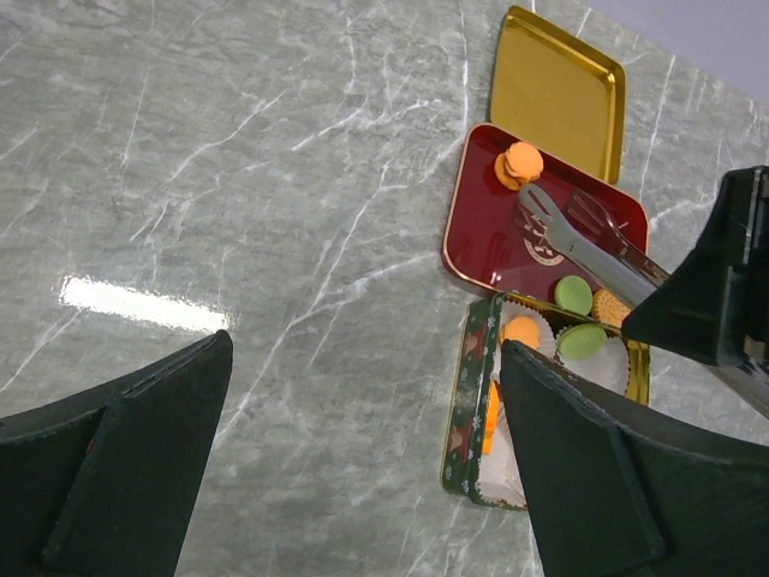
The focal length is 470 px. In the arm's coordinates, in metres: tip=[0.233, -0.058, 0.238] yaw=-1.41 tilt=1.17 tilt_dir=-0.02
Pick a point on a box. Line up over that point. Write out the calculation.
Box: pixel (463, 398)
Spot straight below the gripper: (258, 384)
Error right in the picture ≈ 0.165 m
Error up in the picture ≈ -0.007 m
Picture right, in the arm's axes = (cos(yaw), sin(yaw)) = (cos(-1.41), sin(-1.41)) = (0.160, -0.987)
Picture up, in the arm's axes = (-sin(yaw), cos(yaw)) = (0.987, 0.160)
Move = error right * picture right + error up * picture up = 0.165 * (0.160, -0.987) + (-0.007) * (0.987, 0.160) = (0.019, -0.164) m
Target = tip + move = (0.233, -0.058) + (0.019, -0.164) = (0.252, -0.222) m
Length of the move = sqrt(0.019^2 + (-0.164)^2) = 0.165 m
Lined up to begin with (within 0.02 m)? 0.165 >= 0.02, so no
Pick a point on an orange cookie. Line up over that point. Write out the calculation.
Orange cookie: pixel (523, 162)
Spot straight below the gripper: (258, 384)
Error right in the picture ≈ 0.232 m
Error up in the picture ≈ 0.220 m
Picture right, in the arm's axes = (cos(yaw), sin(yaw)) = (cos(-1.41), sin(-1.41)) = (0.160, -0.987)
Picture up, in the arm's axes = (-sin(yaw), cos(yaw)) = (0.987, 0.160)
Move = error right * picture right + error up * picture up = 0.232 * (0.160, -0.987) + 0.220 * (0.987, 0.160) = (0.254, -0.194) m
Target = tip + move = (0.233, -0.058) + (0.254, -0.194) = (0.487, -0.252) m
Length of the move = sqrt(0.254^2 + (-0.194)^2) = 0.320 m
Lined up to begin with (within 0.02 m)? 0.320 >= 0.02, so no
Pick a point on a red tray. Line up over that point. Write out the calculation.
Red tray: pixel (481, 235)
Spot straight below the gripper: (258, 384)
Error right in the picture ≈ 0.198 m
Error up in the picture ≈ 0.148 m
Picture right, in the arm's axes = (cos(yaw), sin(yaw)) = (cos(-1.41), sin(-1.41)) = (0.160, -0.987)
Picture up, in the arm's axes = (-sin(yaw), cos(yaw)) = (0.987, 0.160)
Move = error right * picture right + error up * picture up = 0.198 * (0.160, -0.987) + 0.148 * (0.987, 0.160) = (0.178, -0.172) m
Target = tip + move = (0.233, -0.058) + (0.178, -0.172) = (0.411, -0.230) m
Length of the move = sqrt(0.178^2 + (-0.172)^2) = 0.248 m
Lined up to begin with (within 0.02 m)? 0.248 >= 0.02, so no
